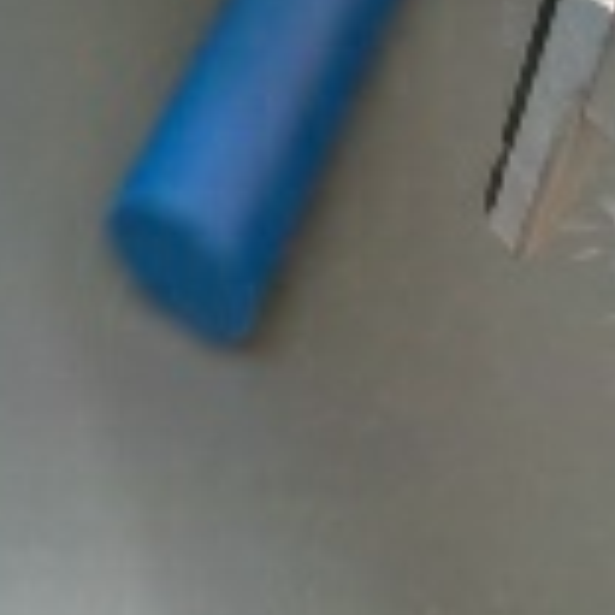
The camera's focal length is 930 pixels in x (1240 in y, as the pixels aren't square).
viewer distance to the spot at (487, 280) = 255 mm
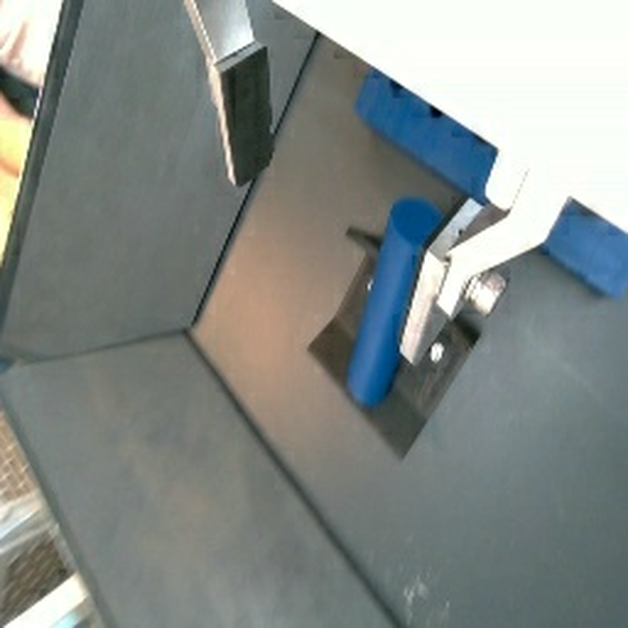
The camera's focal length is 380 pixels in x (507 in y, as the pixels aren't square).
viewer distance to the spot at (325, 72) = 403 mm
